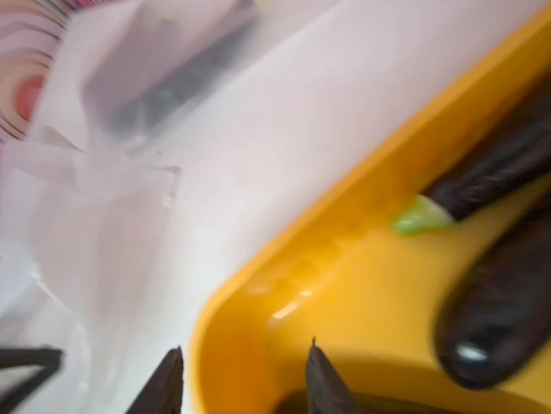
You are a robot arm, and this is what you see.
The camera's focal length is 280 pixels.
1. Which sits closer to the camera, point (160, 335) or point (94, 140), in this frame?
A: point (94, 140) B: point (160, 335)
B
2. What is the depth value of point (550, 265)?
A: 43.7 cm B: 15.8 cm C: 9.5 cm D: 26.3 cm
B
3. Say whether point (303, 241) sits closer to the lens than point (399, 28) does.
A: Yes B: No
A
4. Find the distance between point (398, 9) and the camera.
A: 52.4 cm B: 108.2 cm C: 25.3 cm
C
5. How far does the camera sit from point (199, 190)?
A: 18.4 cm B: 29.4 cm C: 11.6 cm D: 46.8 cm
B
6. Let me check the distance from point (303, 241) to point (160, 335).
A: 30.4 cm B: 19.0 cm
B
